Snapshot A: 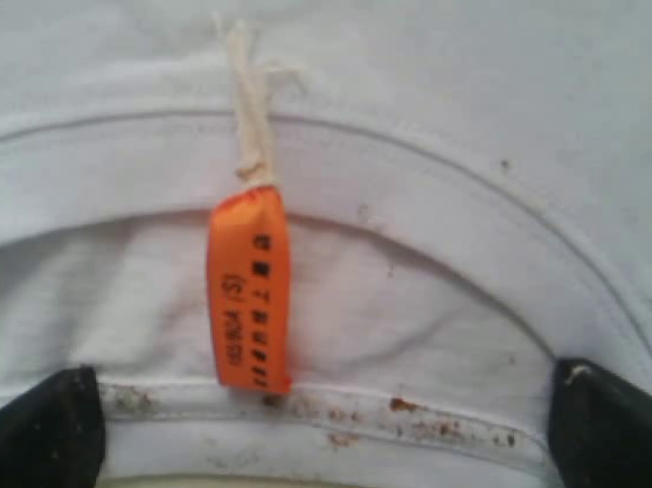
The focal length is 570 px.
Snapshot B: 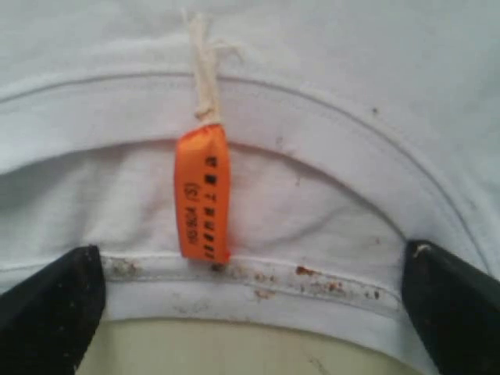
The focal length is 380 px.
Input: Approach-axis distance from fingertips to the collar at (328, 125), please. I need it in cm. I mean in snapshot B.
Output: 1.1 centimeters
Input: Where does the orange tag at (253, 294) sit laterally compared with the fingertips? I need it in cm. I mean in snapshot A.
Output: left 1.4 centimeters
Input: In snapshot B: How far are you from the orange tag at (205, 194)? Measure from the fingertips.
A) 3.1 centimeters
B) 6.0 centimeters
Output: A) 3.1 centimeters
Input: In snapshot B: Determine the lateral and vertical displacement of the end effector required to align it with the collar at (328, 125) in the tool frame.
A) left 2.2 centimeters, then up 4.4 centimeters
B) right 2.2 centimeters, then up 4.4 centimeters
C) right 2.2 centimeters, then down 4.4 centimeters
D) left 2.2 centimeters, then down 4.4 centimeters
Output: B) right 2.2 centimeters, then up 4.4 centimeters
